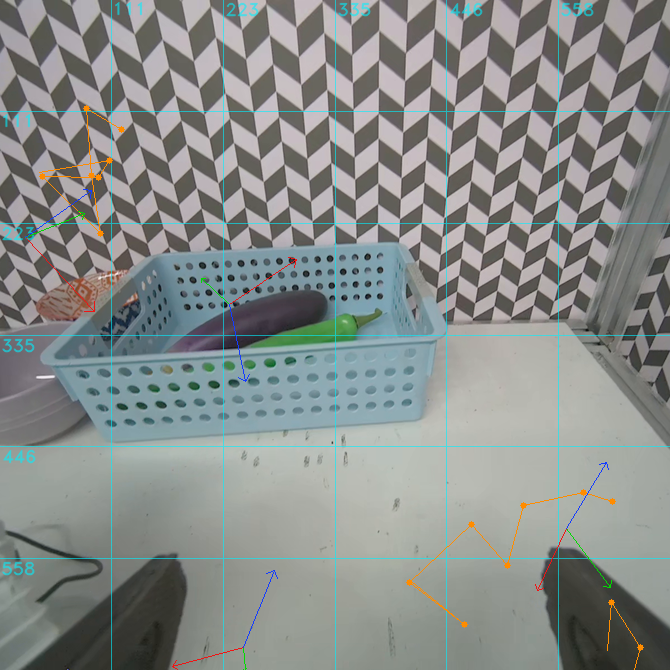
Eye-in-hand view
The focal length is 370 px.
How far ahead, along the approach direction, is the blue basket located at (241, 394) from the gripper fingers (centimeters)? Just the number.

18.0

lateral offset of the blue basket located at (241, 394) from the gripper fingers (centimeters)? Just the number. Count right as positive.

-7.4

